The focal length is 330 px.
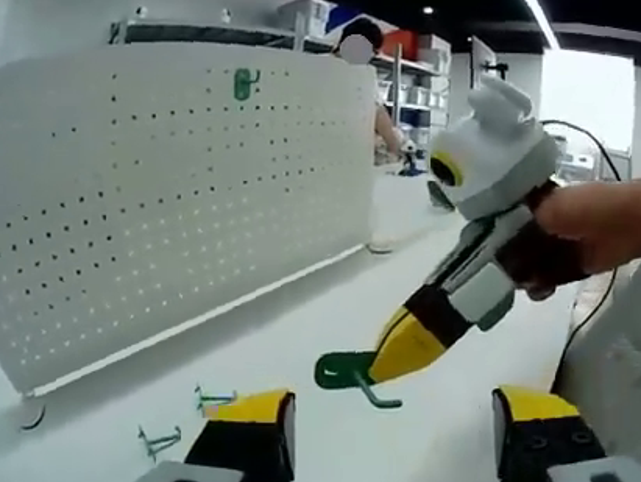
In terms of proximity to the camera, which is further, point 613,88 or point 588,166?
point 613,88

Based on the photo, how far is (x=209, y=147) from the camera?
1.341 feet

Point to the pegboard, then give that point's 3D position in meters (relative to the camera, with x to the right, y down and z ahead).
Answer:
(244, 85), at (-0.114, -0.212, 0.415)

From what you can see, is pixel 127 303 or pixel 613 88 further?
pixel 613 88

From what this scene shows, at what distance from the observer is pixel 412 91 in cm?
380.8

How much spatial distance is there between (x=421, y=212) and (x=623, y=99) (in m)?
5.291

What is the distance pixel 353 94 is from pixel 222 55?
0.269 m

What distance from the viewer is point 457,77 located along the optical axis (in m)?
4.764

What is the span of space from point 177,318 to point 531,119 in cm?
46.1

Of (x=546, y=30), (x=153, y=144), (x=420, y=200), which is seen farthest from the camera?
(x=546, y=30)

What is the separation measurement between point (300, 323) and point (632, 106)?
5.865 metres

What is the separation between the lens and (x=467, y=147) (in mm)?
166

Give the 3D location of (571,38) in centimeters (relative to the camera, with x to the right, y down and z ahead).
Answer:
(381.1, -335.0, 337.8)

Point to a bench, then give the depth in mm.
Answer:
[389, 481], 208 mm

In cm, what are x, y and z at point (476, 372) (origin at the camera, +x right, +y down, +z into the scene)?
(16.5, 14.6, 31.2)

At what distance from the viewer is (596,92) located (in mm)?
3419

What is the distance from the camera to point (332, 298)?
50.0cm

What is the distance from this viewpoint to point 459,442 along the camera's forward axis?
0.758ft

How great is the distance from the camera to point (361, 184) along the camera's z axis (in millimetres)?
639
